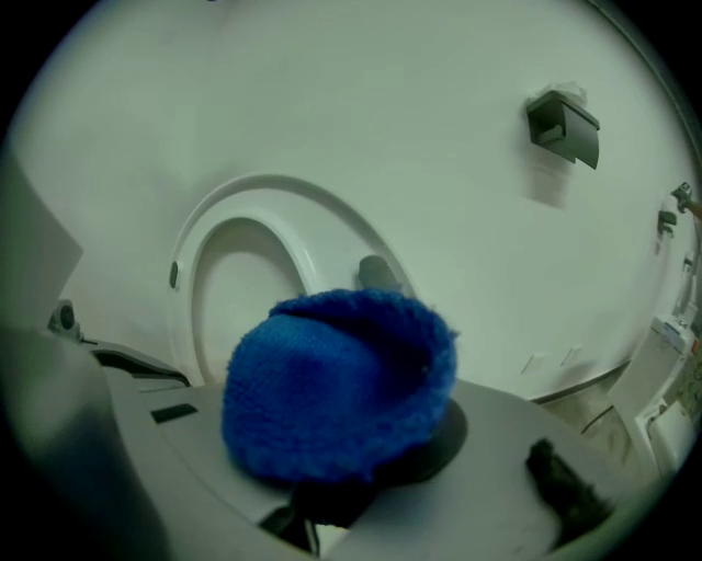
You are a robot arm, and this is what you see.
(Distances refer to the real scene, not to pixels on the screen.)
How far from the spot at (274, 163) is the spot at (427, 140)? -> Roughly 0.363 m.
Measure the spot at (304, 130) to the spot at (451, 282), straight line. -> Straight line: 0.474 m.
Please tell me the depth of the spot at (274, 163) as seen from the camera. -> About 0.352 m from the camera.
Depth to the spot at (237, 146), please. -> 0.354 m, roughly.
Ranking the spot at (240, 145) and the spot at (427, 140) by distance from the camera, which comes out farther? -> The spot at (240, 145) is the more distant one.
What's the distance from my viewpoint to the spot at (451, 282)? -> The depth is 0.296 m.
